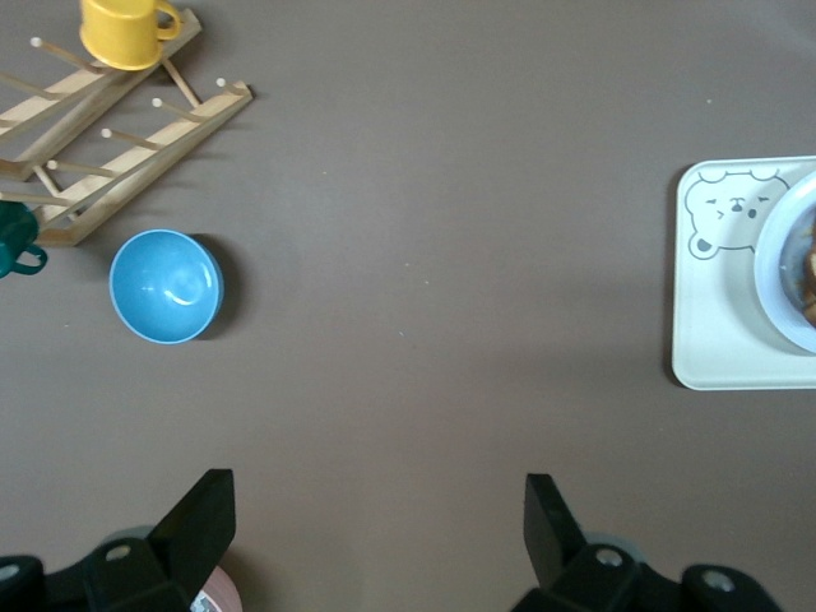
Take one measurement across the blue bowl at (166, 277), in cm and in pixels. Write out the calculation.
Real size: about 13.6 cm
Edge pixels: (166, 230), (166, 343)
Apparent size = 343 - 230 = 113 px
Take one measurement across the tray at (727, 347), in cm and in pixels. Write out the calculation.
Real size: about 27.0 cm
Edge pixels: (743, 160), (743, 389)
Apparent size = 389 - 160 = 229 px
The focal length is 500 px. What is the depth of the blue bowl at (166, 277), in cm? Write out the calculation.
Depth = focal length * real size / apparent size = 500 * 13.6 / 113 = 60.2 cm
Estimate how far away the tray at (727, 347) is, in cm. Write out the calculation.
Depth = focal length * real size / apparent size = 500 * 27.0 / 229 = 59.0 cm
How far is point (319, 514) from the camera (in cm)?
65.2
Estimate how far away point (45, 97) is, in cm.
54.4
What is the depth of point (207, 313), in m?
0.600
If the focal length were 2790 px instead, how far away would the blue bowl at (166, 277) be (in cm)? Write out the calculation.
Depth = focal length * real size / apparent size = 2790 * 13.6 / 113 = 335.8 cm
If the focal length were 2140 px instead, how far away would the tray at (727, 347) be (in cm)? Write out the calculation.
Depth = focal length * real size / apparent size = 2140 * 27.0 / 229 = 252.3 cm
